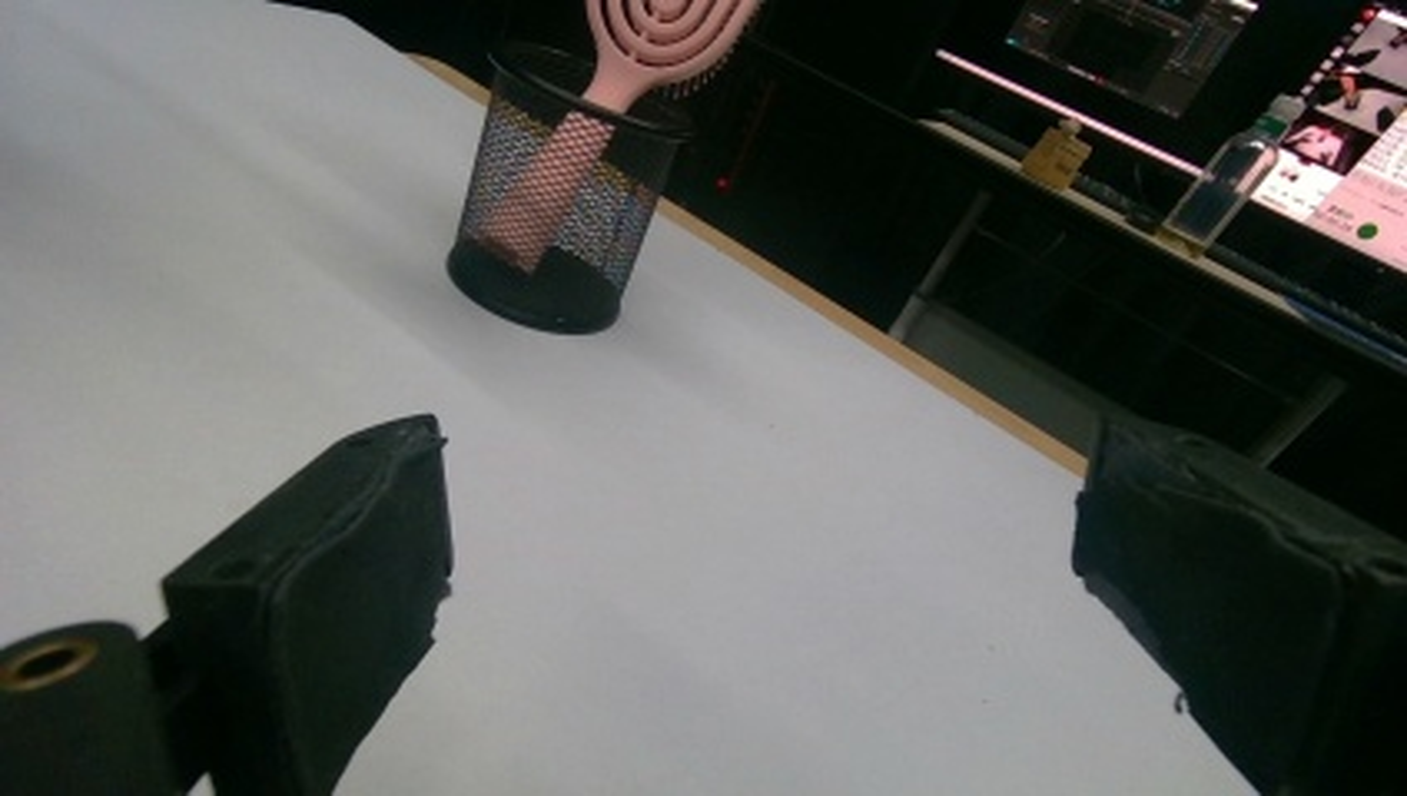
Q: Tell me how wide the cup is.
Options: 13.8 cm | 7.5 cm
A: 7.5 cm
Q: Tell me the distance between the camera and the cup.
Options: 53.3 cm | 14.9 cm | 28.1 cm
A: 28.1 cm
Q: Checking: how far is the bottle seen at column 1242, row 160 from my camera right now?
Options: 109.6 cm | 74.9 cm | 160.4 cm
A: 109.6 cm
